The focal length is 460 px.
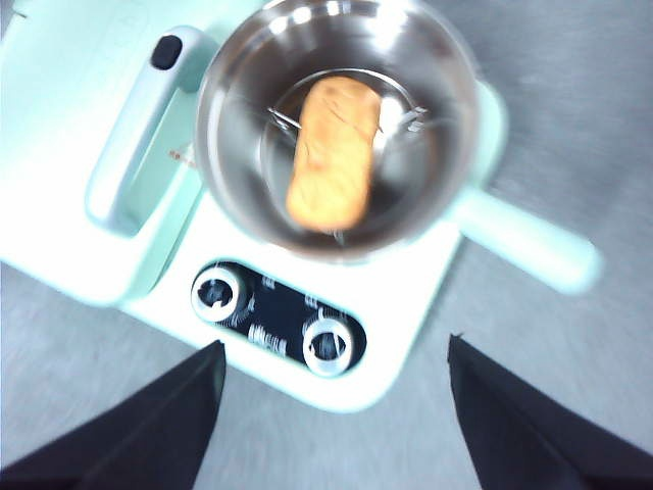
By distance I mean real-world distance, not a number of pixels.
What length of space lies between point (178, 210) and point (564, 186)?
0.990 ft

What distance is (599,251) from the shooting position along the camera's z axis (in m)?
0.37

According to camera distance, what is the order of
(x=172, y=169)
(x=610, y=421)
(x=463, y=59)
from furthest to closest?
(x=610, y=421) → (x=172, y=169) → (x=463, y=59)

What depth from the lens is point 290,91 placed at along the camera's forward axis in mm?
283

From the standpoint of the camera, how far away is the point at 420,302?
32.3cm

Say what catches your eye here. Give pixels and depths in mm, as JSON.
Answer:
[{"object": "pot", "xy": [230, 143], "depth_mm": 265}, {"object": "potato", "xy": [331, 154], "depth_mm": 251}]

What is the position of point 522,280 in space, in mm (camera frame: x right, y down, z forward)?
(151, 30, 371)

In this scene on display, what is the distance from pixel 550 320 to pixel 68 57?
0.41 meters

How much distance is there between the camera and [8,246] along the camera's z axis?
32.5 centimetres

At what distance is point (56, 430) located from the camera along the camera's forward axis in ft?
1.30

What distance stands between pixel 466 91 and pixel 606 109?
20.8 cm

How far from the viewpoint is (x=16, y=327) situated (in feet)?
1.34

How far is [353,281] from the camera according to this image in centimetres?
32.8

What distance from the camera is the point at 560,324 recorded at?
0.36 m

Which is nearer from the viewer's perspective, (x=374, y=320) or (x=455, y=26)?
(x=374, y=320)

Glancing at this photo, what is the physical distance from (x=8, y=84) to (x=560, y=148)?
16.75 inches

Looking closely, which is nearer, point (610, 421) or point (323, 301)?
point (323, 301)

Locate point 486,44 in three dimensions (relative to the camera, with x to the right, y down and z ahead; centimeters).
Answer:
(12.7, -16.8, 38.9)
